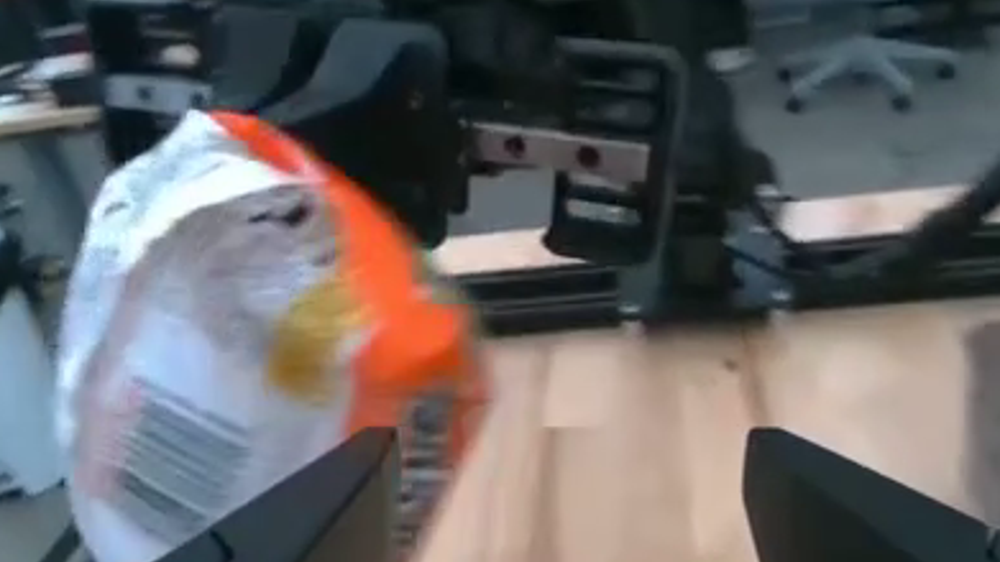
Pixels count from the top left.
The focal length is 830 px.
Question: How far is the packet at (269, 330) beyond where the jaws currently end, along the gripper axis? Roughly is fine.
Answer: 3cm

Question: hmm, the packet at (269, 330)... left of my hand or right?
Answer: left

